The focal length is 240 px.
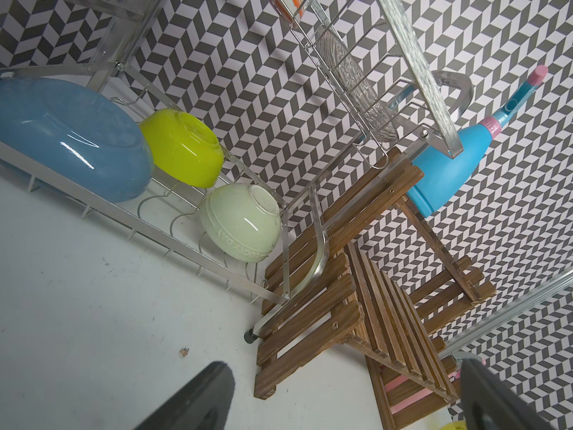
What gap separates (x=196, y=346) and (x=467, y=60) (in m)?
0.671

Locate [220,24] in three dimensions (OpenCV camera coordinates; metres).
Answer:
(-0.119, -0.334, 0.497)

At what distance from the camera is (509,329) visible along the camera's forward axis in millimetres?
671

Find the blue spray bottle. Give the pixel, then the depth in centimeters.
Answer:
(448,167), 28.6 centimeters

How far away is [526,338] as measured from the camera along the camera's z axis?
624 mm

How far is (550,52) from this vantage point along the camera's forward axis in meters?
0.427

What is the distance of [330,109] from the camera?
0.530 meters

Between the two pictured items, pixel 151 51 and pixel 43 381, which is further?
pixel 151 51

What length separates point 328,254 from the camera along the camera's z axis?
0.974ft

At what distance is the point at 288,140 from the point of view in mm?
567

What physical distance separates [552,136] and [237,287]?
76.4cm

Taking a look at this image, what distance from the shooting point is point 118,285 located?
0.278 m

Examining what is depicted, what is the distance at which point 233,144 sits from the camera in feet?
1.921

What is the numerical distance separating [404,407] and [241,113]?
0.637m

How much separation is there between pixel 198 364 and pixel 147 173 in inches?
8.20

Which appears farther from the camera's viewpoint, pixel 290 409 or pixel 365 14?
pixel 365 14

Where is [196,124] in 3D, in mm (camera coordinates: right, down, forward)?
(-138, -134, 419)

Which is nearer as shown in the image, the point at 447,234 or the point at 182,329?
the point at 182,329
